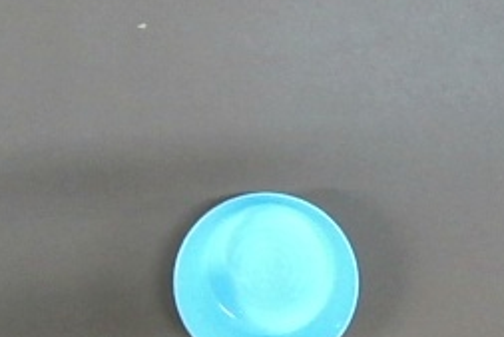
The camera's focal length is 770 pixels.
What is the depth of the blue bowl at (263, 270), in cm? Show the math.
True span ≈ 12.4 cm
Edges: (174, 282), (357, 282)
Span in the image = 357 - 174 = 183 px
Depth = focal length * true span / span in the image = 770 * 12.4 / 183 = 52.2 cm
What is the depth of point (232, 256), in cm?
54.2
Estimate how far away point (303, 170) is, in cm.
53.9
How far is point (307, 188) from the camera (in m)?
0.541
